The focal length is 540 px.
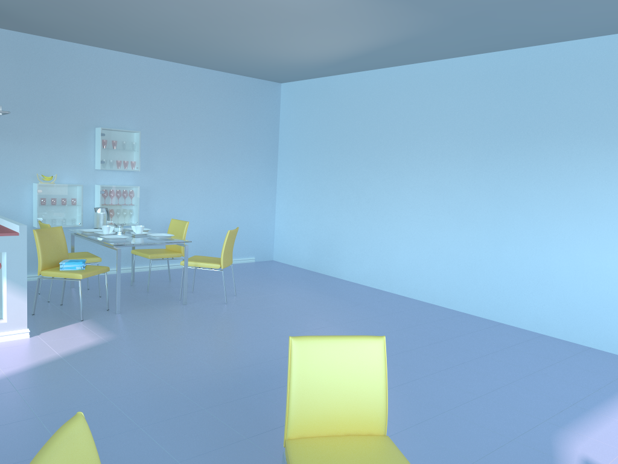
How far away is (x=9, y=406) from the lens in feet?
8.94

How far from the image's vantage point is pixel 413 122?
18.7ft

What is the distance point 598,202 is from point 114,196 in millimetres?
4766

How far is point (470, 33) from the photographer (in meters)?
4.49

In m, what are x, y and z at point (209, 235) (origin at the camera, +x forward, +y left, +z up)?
(6.99, 1.30, -0.05)

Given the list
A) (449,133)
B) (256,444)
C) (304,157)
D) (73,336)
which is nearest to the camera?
(256,444)

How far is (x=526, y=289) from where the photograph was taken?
185 inches

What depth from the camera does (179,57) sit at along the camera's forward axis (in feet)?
19.9

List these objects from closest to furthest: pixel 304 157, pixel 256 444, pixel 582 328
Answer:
pixel 256 444
pixel 582 328
pixel 304 157

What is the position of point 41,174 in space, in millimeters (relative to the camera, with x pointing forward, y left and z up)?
(5563, 2776, 599)

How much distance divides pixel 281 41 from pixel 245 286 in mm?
2568

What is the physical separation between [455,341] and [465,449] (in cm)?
177

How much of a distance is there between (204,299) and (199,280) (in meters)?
0.96

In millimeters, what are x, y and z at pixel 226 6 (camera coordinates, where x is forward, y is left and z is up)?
(4119, 634, 1730)

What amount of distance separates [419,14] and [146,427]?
134 inches

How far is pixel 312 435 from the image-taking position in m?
1.82

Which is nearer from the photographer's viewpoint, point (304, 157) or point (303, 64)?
point (303, 64)

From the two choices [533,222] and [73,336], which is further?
[533,222]

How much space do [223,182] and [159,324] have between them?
10.1ft

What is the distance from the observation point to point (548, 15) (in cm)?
392

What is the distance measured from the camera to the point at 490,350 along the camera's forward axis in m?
4.07

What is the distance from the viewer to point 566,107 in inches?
178

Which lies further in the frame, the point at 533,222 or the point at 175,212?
the point at 175,212
